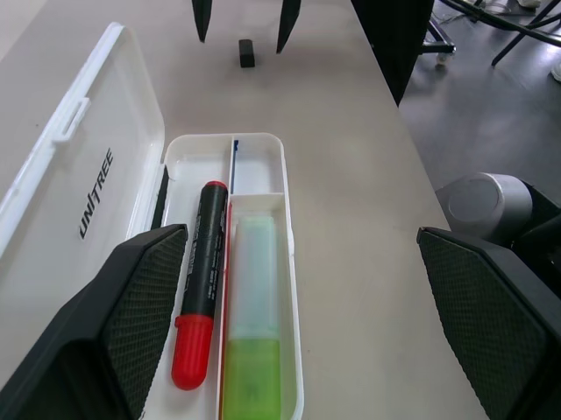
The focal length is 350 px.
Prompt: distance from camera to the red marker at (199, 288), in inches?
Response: roughly 7.1in

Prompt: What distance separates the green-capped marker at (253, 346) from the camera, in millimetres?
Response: roughly 166mm

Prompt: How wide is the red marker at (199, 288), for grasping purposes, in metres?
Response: roughly 0.016m

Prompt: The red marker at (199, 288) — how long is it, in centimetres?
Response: roughly 12.1cm

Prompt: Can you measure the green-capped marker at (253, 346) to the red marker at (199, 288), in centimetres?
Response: roughly 4.1cm

